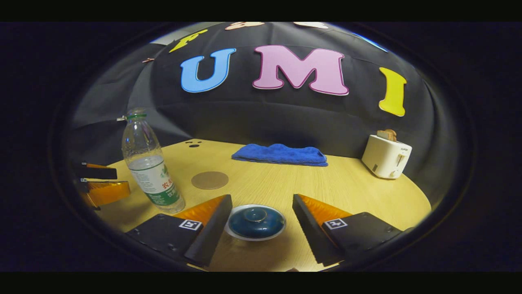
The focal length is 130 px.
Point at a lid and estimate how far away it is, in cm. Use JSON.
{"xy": [256, 221], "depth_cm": 13.3}
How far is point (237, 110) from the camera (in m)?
0.53
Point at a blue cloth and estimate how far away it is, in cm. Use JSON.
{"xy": [281, 154], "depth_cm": 49.2}
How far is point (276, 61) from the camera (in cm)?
40.1
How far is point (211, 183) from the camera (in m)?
0.31
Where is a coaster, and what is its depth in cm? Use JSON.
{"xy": [210, 179], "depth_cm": 32.4}
